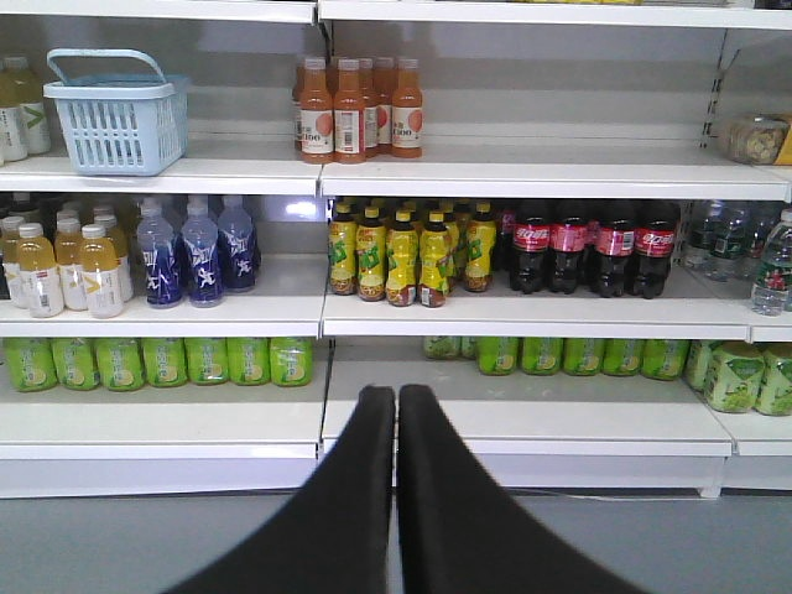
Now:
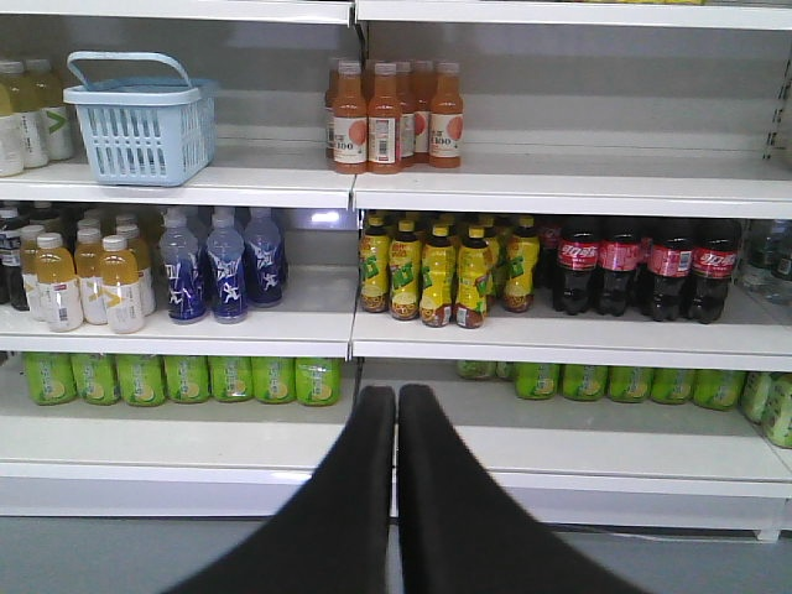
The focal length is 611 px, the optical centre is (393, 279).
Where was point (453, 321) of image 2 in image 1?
[417, 300]
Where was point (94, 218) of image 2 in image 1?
[73, 209]
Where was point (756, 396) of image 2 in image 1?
[698, 365]
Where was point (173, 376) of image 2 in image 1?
[152, 361]
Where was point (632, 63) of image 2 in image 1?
[578, 59]
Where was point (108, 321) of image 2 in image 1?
[88, 306]
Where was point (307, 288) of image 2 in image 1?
[279, 275]
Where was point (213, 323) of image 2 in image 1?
[190, 307]
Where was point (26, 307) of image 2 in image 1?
[7, 296]
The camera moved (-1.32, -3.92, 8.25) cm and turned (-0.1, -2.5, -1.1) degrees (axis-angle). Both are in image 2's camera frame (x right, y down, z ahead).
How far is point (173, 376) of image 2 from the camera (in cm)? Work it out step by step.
Match in image 1: (152, 361)
Lens distortion: small
With the camera's turn undone = (152, 361) rotated by (0.1, 2.5, 1.1) degrees = (181, 354)
Shift in y = 354 - 376 = -22 px
Pixels from centre = 354 - 279 = 75 px
Depth = (focal length · move down - pixels from centre · move ahead) / shift = (611 · (-3.92) - 75 · 8.25) / (-22) = (-2395.12 - 618.75) / (-22) = -3013.87 / (-22) = 137.0 cm
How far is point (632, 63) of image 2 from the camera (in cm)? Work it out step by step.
Match in image 1: (578, 59)
Lens distortion: small
With the camera's turn undone = (578, 59) rotated by (0.1, 2.5, 1.1) degrees = (612, 58)
Shift in x = 612 - 632 = -20 px
Pixels from centre = 612 - 393 = 219 px
Depth = (focal length · move right - pixels from centre · move ahead) / shift = (611 · (-1.32) - 219 · 8.25) / (-20) = (-806.52 - 1806.75) / (-20) = -2613.27 / (-20) = 130.7 cm
